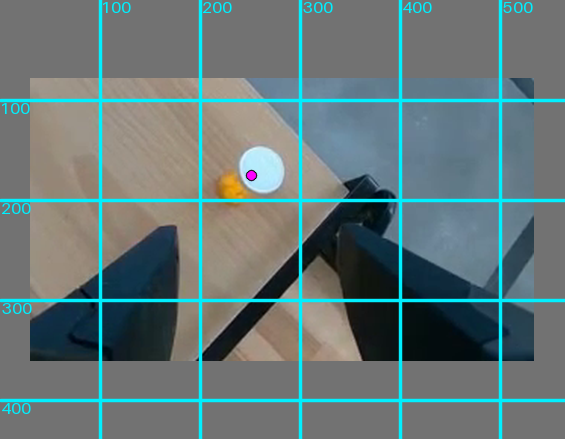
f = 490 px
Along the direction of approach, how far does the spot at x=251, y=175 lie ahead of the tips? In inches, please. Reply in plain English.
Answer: In the gripper's forward direction, the gap from the tips to the spot at x=251, y=175 measures 6.1 in.
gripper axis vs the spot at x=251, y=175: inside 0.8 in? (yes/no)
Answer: No.
